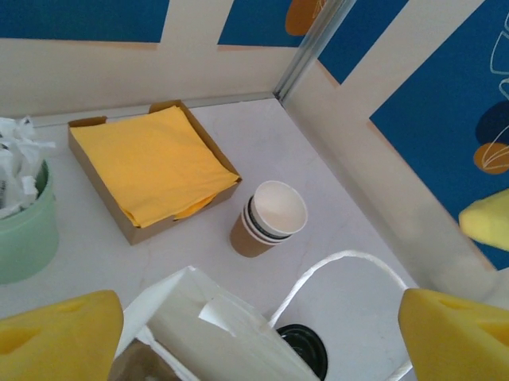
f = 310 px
tool-frame move to the white paper bag located at (208, 333) (inches; positive means right and up and forward): (-1.7, -6.3, 4.8)
hand-cam up/down offset from the gripper axis to the black lid located at (306, 349) (inches; count up as positive): -13.2
TCP approach distance the black lid located at (306, 349) (inches): 9.5
TCP lateral offset to the black lid located at (306, 349) (inches; use signs: + is right): 2.8
